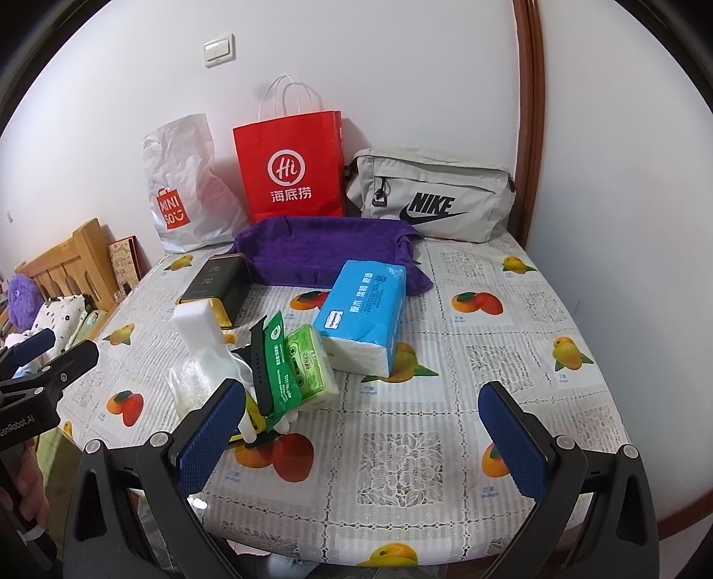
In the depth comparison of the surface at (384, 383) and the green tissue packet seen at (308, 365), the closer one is the green tissue packet seen at (308, 365).
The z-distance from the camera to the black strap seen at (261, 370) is 10.3 inches.
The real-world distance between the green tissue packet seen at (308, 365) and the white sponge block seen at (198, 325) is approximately 6.2 inches.
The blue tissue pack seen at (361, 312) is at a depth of 12.1 inches.
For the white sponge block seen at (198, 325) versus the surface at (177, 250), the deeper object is the surface at (177, 250).
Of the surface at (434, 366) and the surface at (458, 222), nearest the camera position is the surface at (434, 366).
